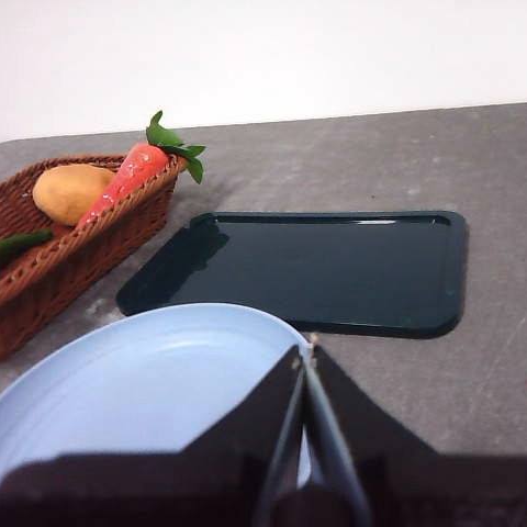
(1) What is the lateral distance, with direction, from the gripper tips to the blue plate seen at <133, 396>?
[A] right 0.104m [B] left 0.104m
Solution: B
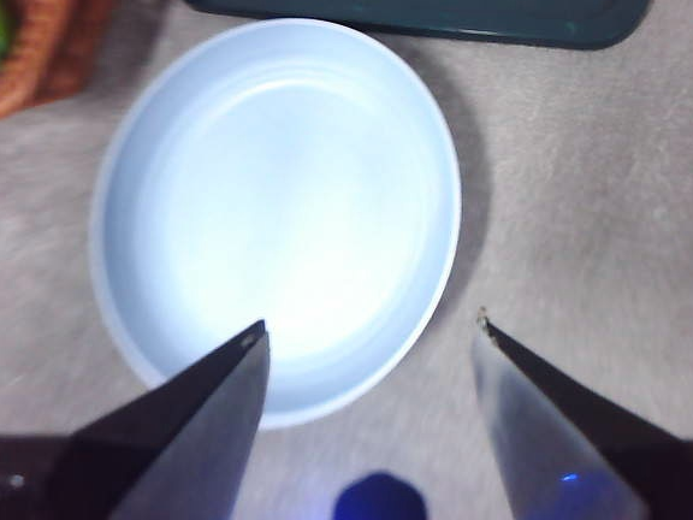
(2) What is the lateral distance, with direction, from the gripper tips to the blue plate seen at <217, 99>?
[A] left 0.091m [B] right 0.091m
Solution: A
